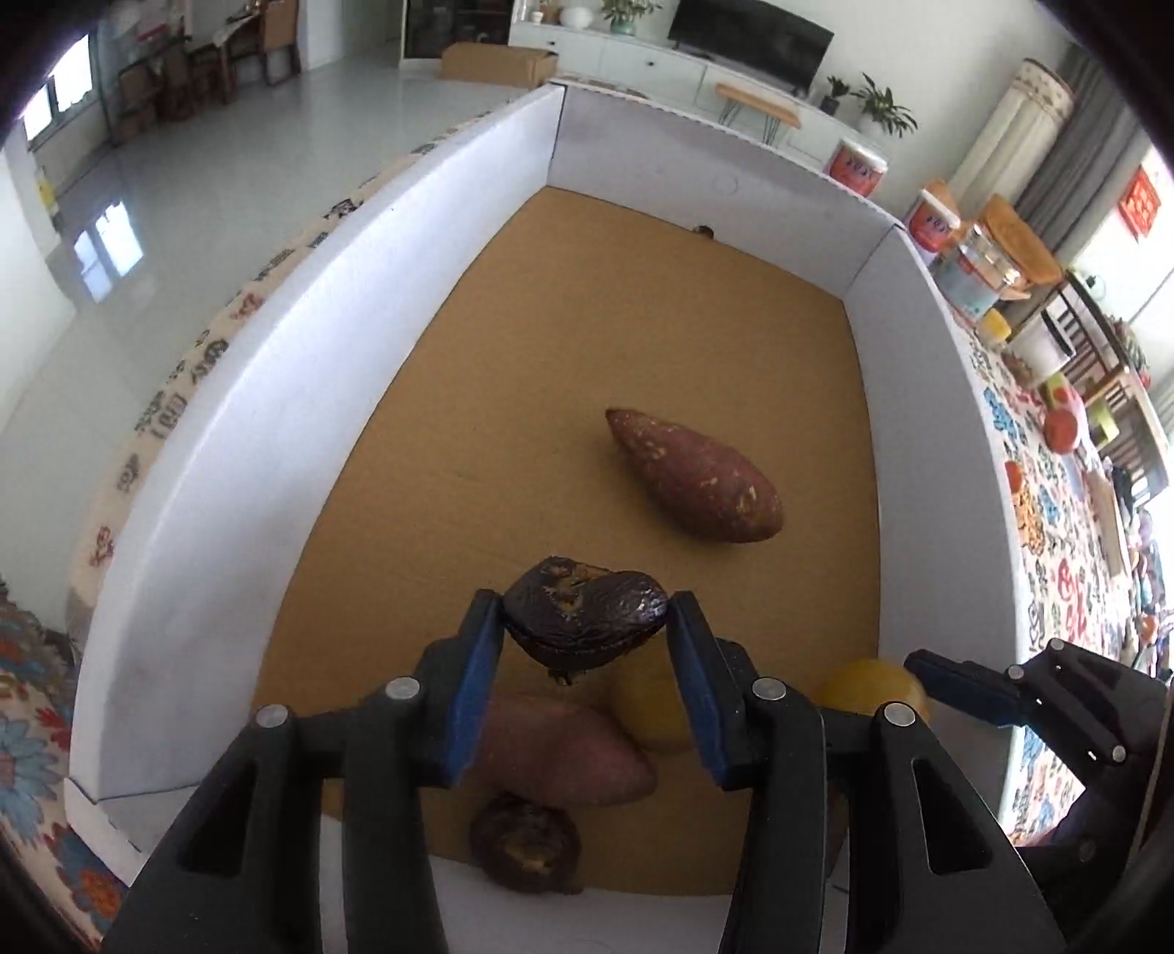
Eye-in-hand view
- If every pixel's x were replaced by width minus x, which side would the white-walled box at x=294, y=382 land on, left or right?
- Right
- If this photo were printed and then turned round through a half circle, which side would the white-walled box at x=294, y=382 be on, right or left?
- Right
